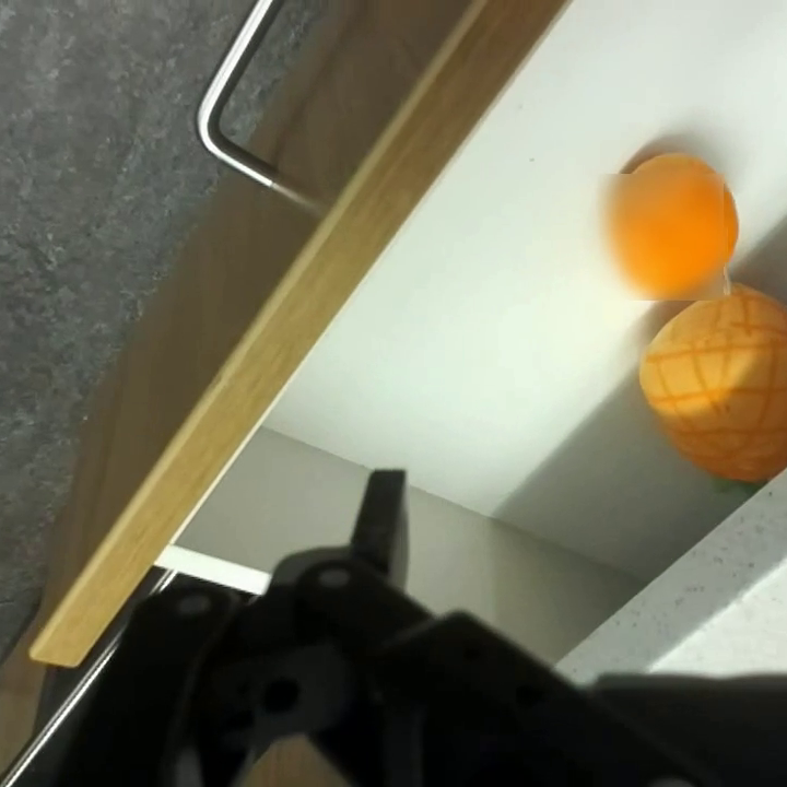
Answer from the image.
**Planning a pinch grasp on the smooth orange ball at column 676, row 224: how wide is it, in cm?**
5.5

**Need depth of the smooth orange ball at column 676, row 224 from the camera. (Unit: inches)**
12.6

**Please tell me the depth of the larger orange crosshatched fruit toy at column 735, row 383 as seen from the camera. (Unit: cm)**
33.8

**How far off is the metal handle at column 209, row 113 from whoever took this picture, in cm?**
28.5

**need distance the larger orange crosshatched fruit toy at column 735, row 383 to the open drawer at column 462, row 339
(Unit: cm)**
12.5

